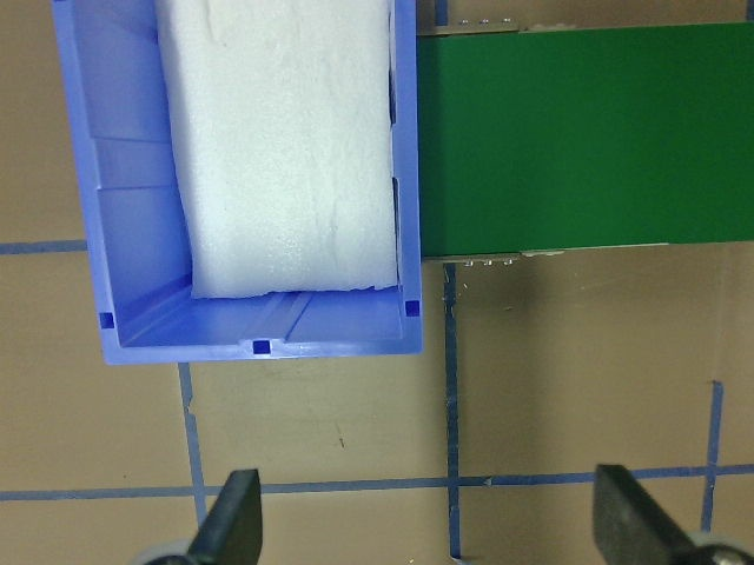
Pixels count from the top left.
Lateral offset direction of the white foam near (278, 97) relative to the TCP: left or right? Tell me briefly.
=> My answer: left.
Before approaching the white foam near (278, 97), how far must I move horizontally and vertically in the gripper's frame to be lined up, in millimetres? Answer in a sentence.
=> The gripper should go 91 mm left and 169 mm up.
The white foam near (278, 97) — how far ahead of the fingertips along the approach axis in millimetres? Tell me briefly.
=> About 270 mm.
